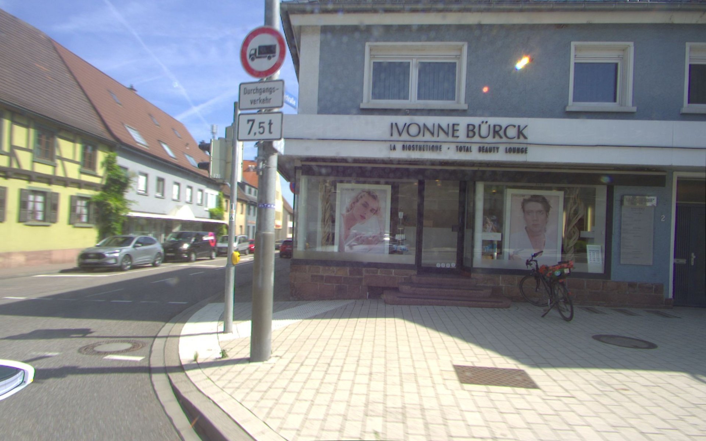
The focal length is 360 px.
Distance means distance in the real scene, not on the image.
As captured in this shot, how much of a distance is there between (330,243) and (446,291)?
454 centimetres

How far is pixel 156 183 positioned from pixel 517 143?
80.3ft

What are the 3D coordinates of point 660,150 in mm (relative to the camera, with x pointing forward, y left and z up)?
(6659, -5667, 1356)

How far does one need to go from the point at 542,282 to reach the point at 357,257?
383 cm

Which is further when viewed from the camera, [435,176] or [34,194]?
[34,194]

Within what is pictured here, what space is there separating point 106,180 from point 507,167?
20753mm

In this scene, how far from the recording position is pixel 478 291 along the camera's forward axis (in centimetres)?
758

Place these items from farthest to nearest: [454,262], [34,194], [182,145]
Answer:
[182,145], [34,194], [454,262]

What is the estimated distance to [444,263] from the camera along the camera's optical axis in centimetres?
1045

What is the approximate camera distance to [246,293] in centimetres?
974

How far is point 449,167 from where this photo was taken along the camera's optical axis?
313 inches

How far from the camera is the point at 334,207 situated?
957 cm

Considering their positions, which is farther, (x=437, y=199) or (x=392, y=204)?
(x=437, y=199)

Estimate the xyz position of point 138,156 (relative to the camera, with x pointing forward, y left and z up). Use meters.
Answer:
(22.57, 13.44, 4.28)

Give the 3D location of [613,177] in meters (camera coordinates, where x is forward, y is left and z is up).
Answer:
(7.56, -5.45, 1.00)

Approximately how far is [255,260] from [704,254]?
23.4 metres

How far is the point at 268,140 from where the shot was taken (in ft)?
14.2

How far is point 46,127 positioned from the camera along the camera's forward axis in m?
16.1

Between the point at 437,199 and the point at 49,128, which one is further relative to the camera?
the point at 49,128

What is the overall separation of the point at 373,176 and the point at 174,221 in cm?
2480

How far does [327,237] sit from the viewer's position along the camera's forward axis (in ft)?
30.2

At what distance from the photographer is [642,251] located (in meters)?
7.64

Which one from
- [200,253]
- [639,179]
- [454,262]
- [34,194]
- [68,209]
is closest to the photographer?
[639,179]
